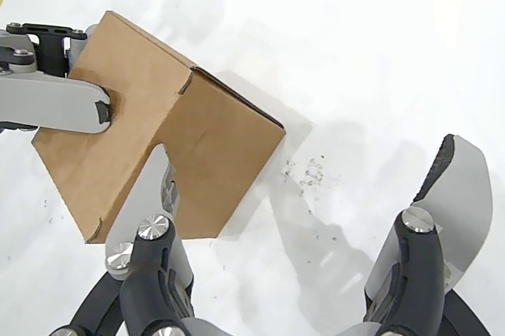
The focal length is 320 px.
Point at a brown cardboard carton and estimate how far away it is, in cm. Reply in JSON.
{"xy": [218, 140], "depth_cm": 15.1}
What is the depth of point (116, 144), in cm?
13.5
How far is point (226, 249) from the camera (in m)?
0.185
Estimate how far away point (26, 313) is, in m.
0.257
